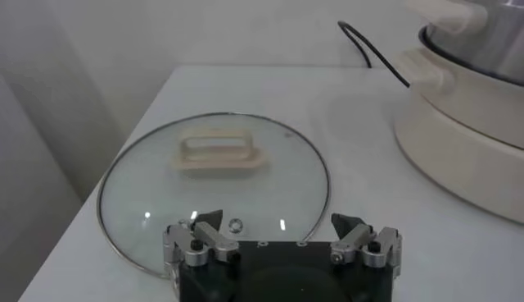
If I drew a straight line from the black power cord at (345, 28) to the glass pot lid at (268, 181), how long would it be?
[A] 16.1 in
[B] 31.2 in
A
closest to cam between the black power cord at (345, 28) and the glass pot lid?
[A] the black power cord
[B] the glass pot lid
B
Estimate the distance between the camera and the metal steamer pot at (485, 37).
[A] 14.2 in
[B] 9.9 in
B
